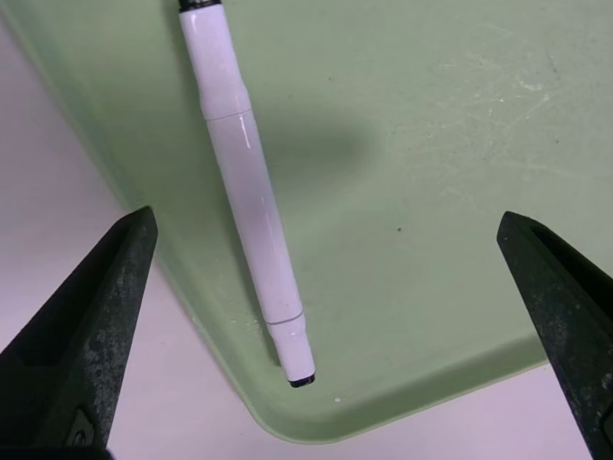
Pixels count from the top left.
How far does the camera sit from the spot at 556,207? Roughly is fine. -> 19 centimeters
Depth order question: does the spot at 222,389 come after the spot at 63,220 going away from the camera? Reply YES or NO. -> YES
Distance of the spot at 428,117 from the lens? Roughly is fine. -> 17 centimeters
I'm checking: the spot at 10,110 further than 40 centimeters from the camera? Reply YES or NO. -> NO
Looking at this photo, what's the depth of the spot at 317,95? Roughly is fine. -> 16 centimeters
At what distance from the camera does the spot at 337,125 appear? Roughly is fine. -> 17 centimeters
